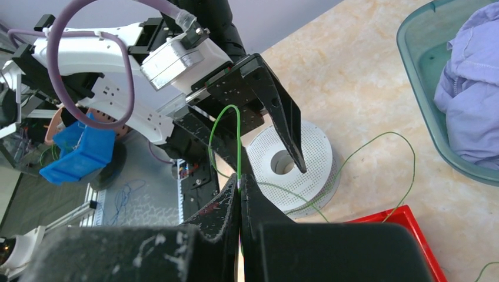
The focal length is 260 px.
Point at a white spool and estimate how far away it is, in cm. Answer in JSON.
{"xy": [276, 170], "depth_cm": 53.9}
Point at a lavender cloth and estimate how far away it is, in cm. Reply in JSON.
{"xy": [466, 93], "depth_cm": 40.4}
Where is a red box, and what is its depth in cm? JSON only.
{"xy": [402, 217], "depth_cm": 36.3}
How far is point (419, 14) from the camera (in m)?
0.487
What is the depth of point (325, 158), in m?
0.472
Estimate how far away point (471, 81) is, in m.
0.408
